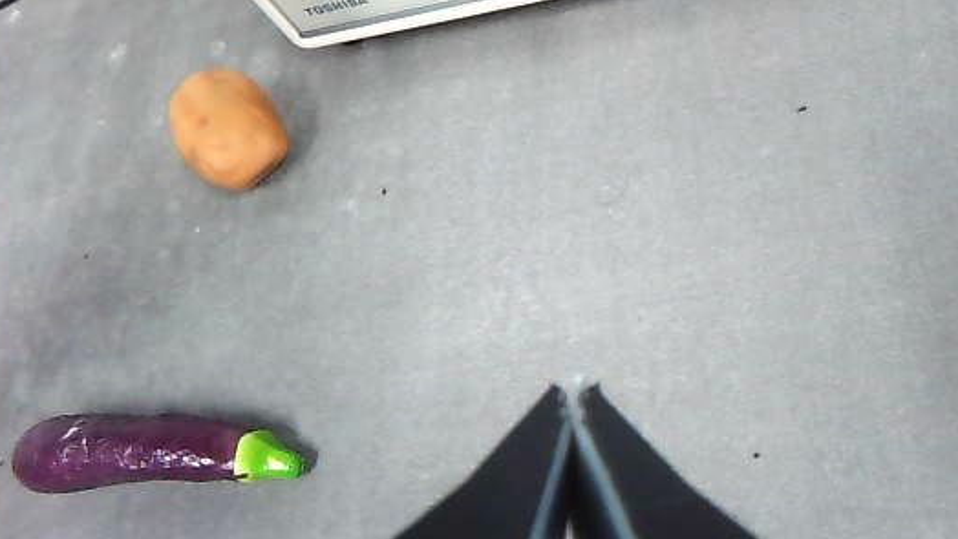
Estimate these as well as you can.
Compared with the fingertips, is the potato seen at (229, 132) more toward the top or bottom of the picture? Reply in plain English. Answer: The potato seen at (229, 132) is nearer the top of the picture than the fingertips.
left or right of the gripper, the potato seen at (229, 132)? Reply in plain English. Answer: The lateral correction needed for the potato seen at (229, 132) is to the left.
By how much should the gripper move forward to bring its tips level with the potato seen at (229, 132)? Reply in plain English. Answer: Measured along the approach axis, the fingertips are short of the potato seen at (229, 132) by 36.0 cm.
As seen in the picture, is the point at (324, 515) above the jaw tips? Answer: No.
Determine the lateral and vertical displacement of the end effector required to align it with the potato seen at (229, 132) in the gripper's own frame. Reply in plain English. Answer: Aligning the claw with the potato seen at (229, 132) in gripper coordinates takes 20.4 cm to the left and 4.2 cm down.
